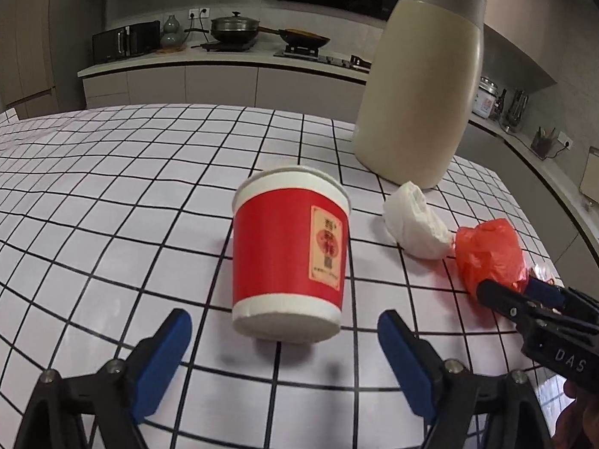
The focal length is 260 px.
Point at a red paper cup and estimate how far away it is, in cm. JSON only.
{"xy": [290, 255], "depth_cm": 11.4}
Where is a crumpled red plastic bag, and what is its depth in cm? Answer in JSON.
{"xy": [489, 255], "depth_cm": 14.7}
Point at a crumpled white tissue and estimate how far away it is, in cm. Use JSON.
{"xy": [415, 222], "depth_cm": 17.7}
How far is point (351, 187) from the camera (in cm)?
24.8
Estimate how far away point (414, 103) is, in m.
0.203
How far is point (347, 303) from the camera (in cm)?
16.0
